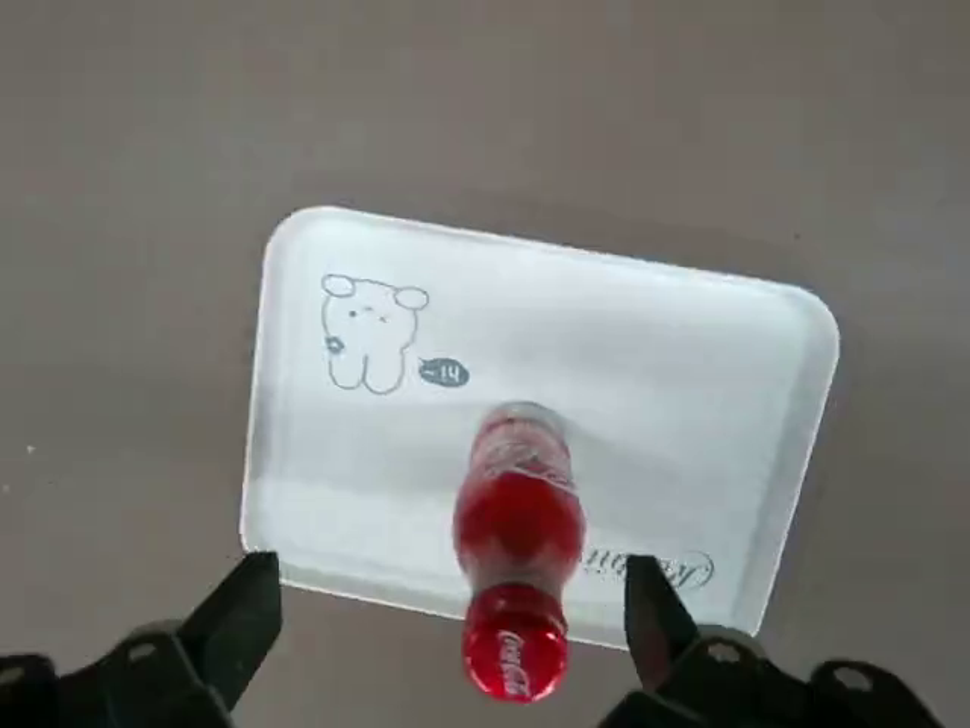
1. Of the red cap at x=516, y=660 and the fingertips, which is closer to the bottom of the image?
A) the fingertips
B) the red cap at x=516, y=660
B
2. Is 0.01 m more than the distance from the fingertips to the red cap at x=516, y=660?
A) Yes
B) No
B
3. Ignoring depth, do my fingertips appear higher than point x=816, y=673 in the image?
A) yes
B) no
A
